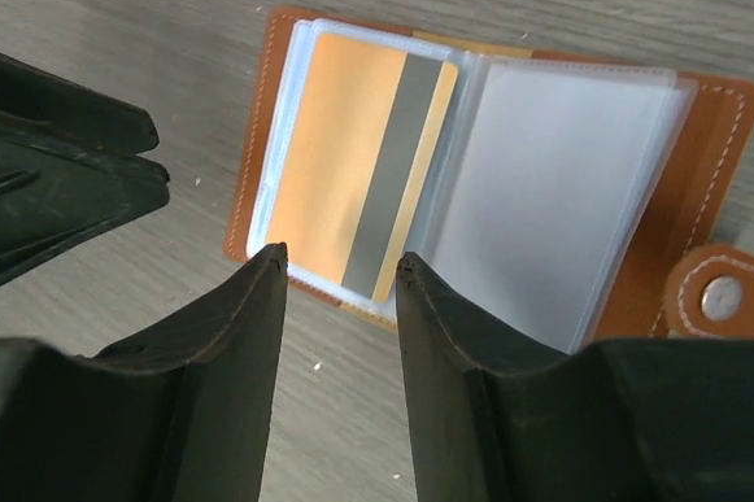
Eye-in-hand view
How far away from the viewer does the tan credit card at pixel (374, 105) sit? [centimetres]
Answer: Around 17.4 cm.
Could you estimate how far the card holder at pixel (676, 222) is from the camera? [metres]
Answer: Around 0.144 m.
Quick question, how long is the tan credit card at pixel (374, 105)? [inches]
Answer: Around 3.3 in.
